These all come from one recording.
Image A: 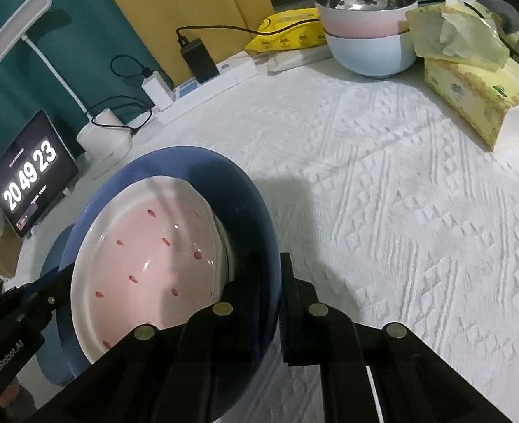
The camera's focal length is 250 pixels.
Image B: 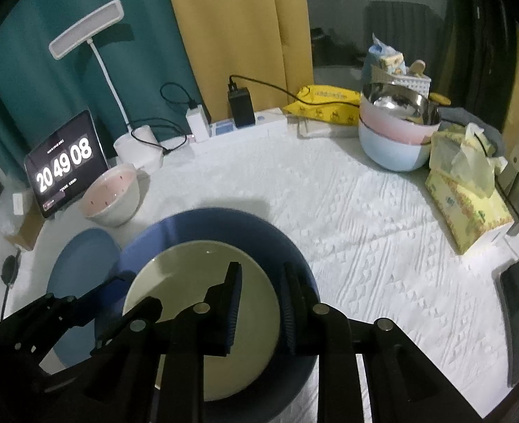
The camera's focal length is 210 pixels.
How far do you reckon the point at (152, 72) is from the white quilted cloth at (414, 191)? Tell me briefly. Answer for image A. About 15.7 inches apart.
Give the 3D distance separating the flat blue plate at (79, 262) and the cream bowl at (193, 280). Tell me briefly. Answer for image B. Roughly 8.9 inches in a straight line.
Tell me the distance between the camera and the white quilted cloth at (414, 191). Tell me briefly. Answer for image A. Somewhere near 6.7 inches.
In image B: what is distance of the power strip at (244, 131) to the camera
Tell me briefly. About 14.4 inches.
